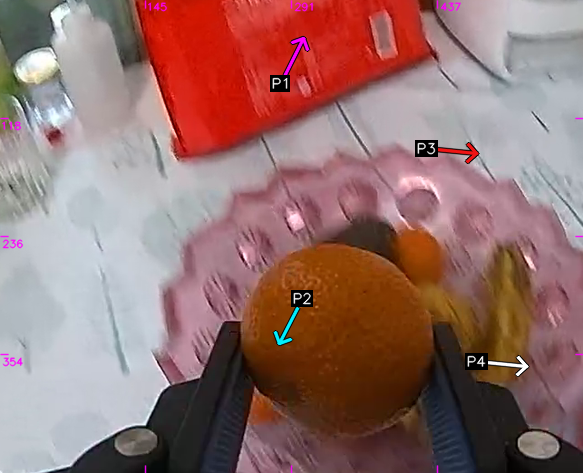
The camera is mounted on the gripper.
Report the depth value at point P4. Roughly 13 in.
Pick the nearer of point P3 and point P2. It looks like point P2 is nearer.
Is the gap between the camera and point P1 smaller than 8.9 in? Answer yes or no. no
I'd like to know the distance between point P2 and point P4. About 11 in.
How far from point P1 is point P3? Estimated: 7 in.
